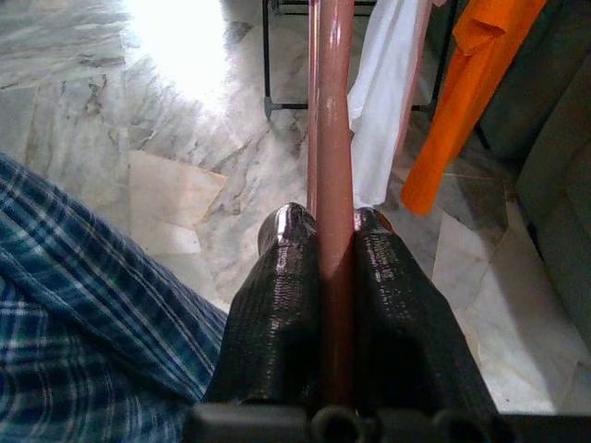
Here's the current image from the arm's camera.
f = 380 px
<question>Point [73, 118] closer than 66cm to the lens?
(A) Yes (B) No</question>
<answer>(B)</answer>
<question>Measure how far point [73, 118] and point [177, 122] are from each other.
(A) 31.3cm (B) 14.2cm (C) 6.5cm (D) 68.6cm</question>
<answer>(A)</answer>
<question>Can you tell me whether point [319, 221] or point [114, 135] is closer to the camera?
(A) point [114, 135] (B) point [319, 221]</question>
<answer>(B)</answer>
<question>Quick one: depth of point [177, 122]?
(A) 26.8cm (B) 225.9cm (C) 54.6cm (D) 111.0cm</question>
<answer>(D)</answer>
